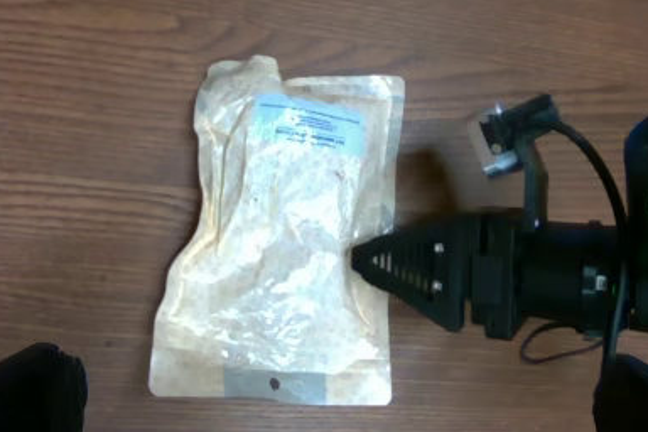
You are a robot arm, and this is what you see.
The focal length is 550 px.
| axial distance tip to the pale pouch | 198 mm |
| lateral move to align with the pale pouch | left by 40 mm |
